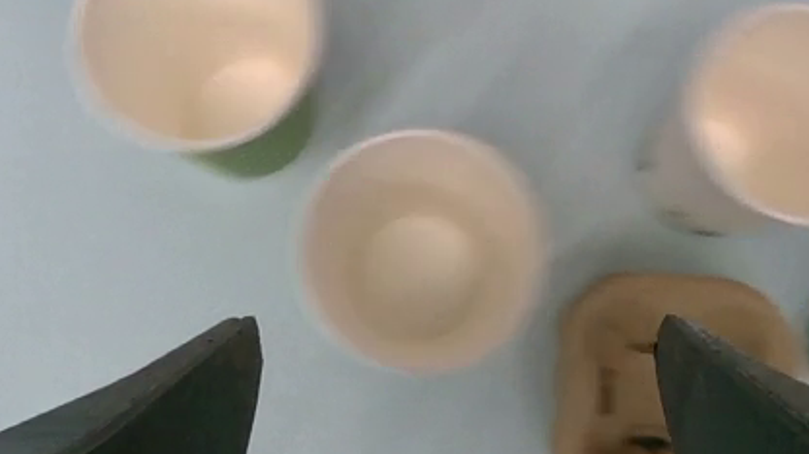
The along-axis distance from the fingertips to the lidless white cup at pixel column 196, row 28 works out to 8 inches.
With respect to the fingers, the lidless white cup at pixel column 196, row 28 is located on the left.
